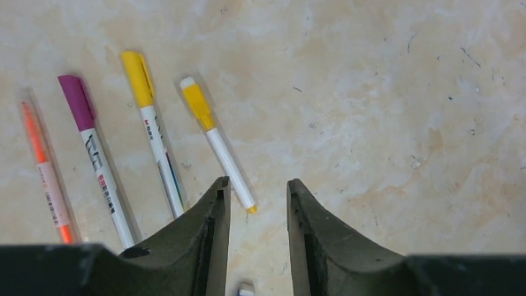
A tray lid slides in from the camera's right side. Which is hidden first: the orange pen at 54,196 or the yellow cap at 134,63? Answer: the yellow cap
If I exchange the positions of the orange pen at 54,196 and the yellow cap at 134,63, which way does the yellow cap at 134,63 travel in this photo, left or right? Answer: left
